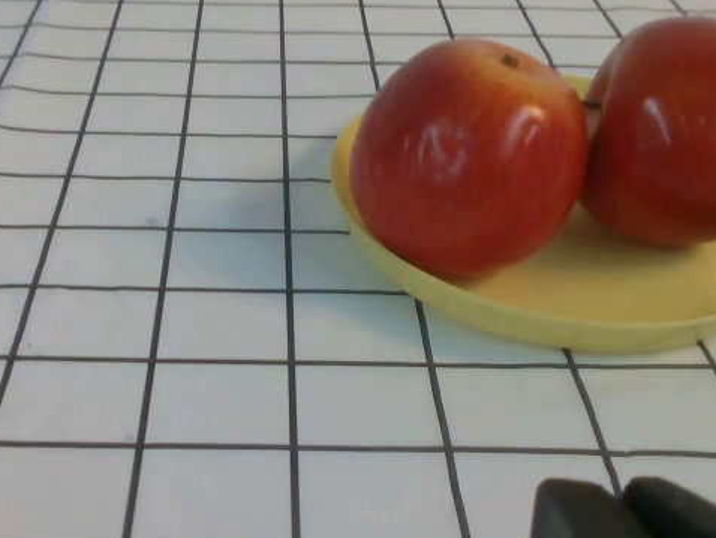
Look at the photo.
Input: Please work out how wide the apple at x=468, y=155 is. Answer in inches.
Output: The apple at x=468, y=155: about 3 inches.
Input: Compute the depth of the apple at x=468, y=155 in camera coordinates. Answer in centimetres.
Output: I'd estimate 29 centimetres.
